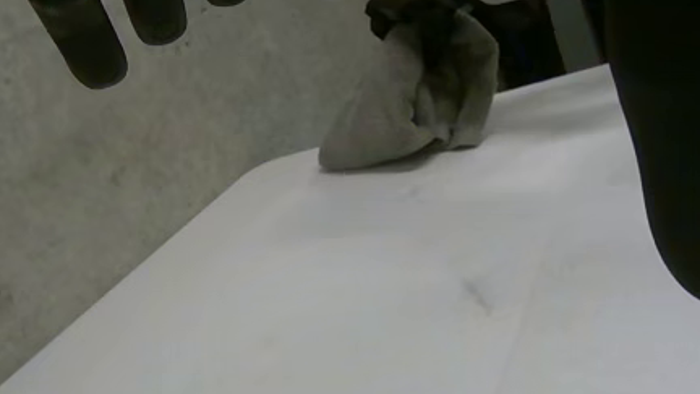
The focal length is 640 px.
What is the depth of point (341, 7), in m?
1.277
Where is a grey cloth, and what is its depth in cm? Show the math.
Pixel: (417, 107)
Edges: (393, 29), (418, 153)
Span in pixels = sqrt((418 - 393)^2 + (153 - 29)^2) = 126 px
Real span ≈ 12.9 cm
Depth = focal length * real span / span in pixels = 640 * 12.9 / 126 = 65.5 cm
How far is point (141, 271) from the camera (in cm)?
77.4
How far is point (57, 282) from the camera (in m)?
0.715
